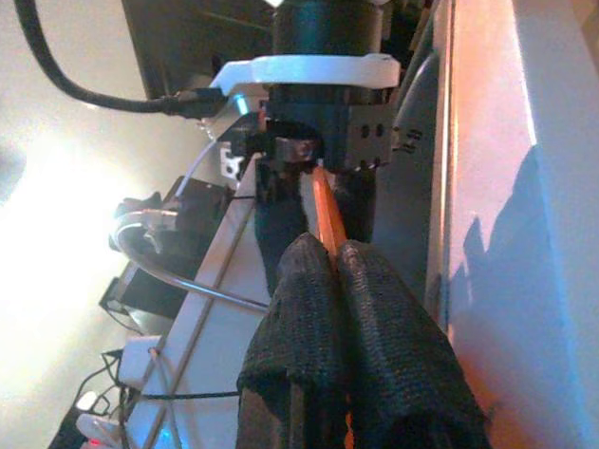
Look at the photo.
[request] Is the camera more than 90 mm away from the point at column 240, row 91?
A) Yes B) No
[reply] A)
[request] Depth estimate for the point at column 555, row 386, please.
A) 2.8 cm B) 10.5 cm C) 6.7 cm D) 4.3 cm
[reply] B)
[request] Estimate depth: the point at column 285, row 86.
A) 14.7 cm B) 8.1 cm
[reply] A)
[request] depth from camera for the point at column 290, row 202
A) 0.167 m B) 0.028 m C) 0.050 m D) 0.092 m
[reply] A)
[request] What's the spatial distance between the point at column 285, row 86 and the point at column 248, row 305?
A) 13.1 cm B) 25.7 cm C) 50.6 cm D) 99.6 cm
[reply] C)
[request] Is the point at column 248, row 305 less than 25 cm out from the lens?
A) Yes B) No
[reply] B)
